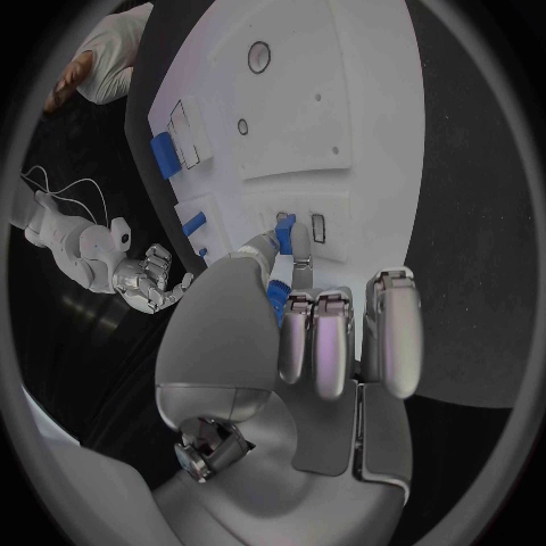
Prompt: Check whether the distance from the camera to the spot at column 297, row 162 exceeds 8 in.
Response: No

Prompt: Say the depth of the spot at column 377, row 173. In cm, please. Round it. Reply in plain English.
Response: The camera is separated from the spot at column 377, row 173 by 9 cm.

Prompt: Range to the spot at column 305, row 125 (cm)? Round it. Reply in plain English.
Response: From where the picture was taken, the spot at column 305, row 125 is about 10 cm away.

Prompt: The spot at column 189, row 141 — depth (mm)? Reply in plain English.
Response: The z-distance from the camera to the spot at column 189, row 141 is 139 mm.

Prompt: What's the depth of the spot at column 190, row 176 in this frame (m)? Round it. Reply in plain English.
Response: In this image, the depth of the spot at column 190, row 176 is roughly 0.19 m.

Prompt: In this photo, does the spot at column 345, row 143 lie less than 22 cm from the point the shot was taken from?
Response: Yes

